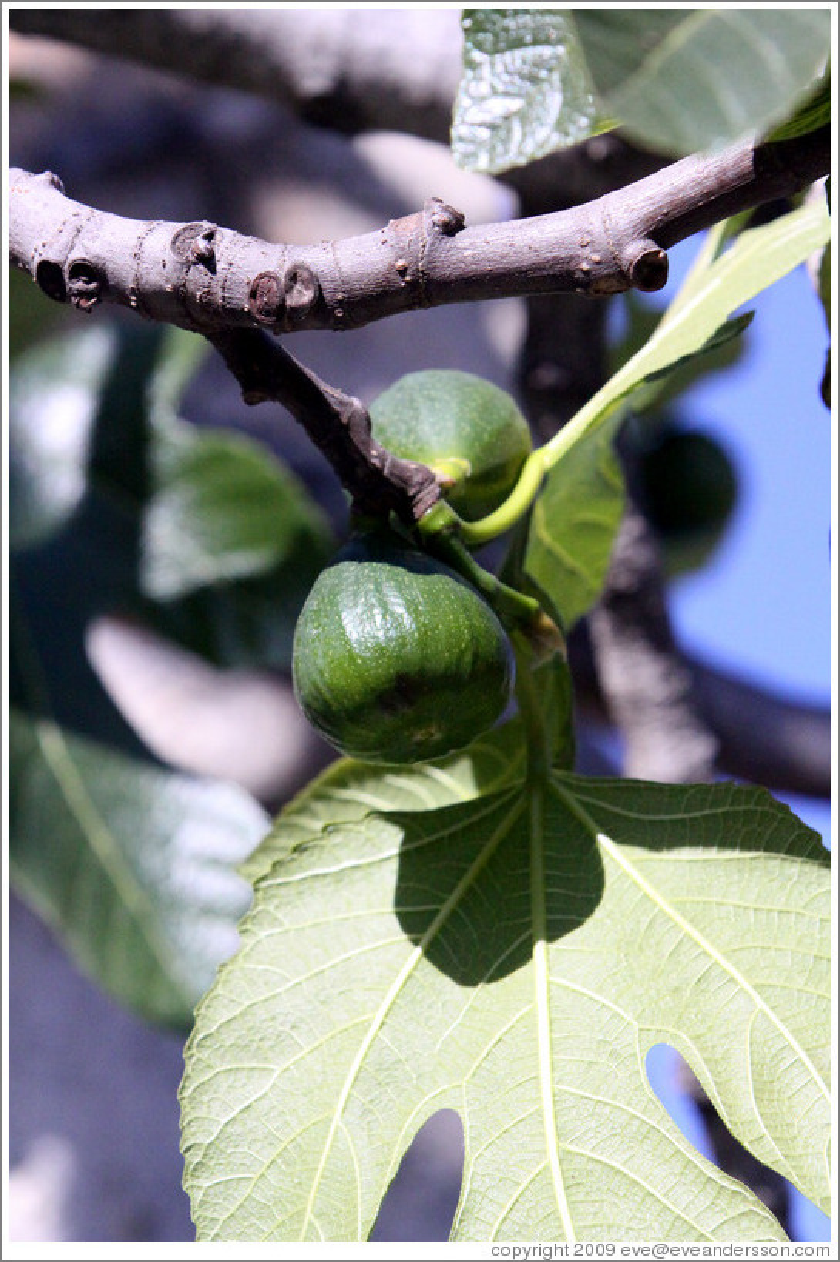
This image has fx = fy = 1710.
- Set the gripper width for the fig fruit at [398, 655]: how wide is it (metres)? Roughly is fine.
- 0.04 m
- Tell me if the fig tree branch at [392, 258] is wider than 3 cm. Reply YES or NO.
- NO
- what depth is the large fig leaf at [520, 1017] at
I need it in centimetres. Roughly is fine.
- 35 cm
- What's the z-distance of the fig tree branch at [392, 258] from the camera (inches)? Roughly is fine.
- 12 in
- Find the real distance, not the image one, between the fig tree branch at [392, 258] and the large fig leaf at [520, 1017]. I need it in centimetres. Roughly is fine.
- 16 cm
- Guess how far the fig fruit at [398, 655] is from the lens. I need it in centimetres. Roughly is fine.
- 32 cm
